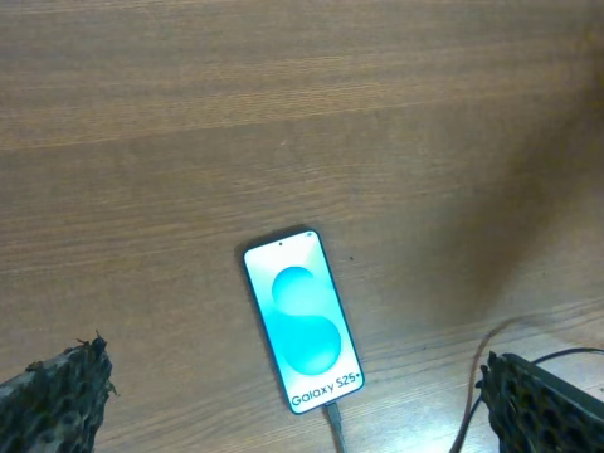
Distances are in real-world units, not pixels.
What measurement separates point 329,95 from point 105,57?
0.210 m

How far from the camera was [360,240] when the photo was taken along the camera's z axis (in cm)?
40.7

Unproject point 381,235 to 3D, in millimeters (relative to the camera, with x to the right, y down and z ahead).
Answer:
(81, 10, 413)

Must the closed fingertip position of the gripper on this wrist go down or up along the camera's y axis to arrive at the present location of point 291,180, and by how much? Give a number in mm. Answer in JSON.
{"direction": "up", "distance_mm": 78}

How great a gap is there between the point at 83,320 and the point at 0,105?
0.194m

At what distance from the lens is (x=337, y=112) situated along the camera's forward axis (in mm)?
414

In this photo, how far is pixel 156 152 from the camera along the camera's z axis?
36.8 centimetres

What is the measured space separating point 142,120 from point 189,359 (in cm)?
21.7

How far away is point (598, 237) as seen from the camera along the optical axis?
0.480 m

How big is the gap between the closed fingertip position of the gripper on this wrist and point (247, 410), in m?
0.305

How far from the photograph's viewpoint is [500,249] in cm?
44.5

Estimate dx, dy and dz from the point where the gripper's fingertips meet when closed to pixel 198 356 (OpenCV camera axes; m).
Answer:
(-0.091, 0.081, 0.265)

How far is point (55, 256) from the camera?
0.341 m

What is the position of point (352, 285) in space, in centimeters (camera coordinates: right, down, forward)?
(5.0, 5.7, 40.1)

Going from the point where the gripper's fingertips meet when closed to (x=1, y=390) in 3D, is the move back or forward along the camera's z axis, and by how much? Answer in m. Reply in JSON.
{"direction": "back", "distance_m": 0.025}

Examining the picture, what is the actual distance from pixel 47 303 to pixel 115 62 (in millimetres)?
218

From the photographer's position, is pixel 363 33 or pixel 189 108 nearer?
pixel 189 108

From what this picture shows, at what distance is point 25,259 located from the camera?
33.5 centimetres

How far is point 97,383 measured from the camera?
0.100 metres

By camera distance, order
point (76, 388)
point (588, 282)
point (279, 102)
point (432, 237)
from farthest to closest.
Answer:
point (588, 282) > point (432, 237) > point (279, 102) > point (76, 388)

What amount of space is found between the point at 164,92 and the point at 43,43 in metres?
0.107

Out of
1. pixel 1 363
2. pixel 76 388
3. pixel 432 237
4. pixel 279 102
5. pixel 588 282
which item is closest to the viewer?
pixel 76 388

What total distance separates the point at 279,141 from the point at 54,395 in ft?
1.106

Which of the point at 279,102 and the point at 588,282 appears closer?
the point at 279,102

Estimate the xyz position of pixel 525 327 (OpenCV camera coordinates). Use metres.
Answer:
(0.245, 0.111, 0.444)

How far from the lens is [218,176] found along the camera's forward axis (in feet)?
1.244

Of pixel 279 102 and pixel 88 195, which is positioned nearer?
pixel 88 195
